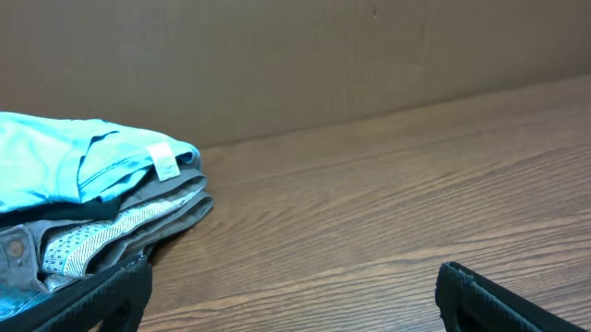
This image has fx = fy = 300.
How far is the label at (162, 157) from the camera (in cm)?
38.6
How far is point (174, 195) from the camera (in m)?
0.372
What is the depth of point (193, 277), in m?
0.321
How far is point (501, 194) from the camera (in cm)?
37.0
